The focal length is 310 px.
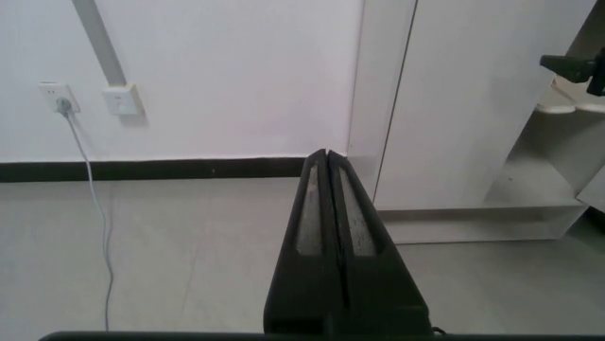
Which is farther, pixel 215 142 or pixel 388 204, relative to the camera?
pixel 215 142

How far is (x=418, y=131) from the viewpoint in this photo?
463 mm

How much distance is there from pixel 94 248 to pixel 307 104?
55.9cm

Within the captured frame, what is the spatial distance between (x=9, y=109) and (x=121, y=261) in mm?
410

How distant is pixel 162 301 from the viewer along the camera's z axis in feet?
1.90

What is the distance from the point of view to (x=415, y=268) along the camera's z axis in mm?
632

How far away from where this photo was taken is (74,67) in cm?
60.5

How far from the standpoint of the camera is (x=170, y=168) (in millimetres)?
761

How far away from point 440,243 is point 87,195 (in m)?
0.84

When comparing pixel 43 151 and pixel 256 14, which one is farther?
pixel 43 151

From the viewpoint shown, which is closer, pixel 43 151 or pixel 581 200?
pixel 581 200

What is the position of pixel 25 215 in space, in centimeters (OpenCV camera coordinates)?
(-64.8, 9.9, 70.8)

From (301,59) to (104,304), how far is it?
2.001 ft

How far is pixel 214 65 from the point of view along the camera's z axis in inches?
24.37

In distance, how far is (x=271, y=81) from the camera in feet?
2.13

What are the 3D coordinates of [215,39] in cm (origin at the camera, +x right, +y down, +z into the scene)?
(-16.7, -25.7, 58.8)

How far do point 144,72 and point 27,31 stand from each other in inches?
8.02

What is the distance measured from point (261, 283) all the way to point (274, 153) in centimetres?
31.1

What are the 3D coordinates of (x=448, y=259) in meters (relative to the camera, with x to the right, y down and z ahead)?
(0.315, 0.184, 0.653)

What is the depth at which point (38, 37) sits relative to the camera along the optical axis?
0.57 meters

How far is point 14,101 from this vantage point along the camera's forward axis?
25.29 inches
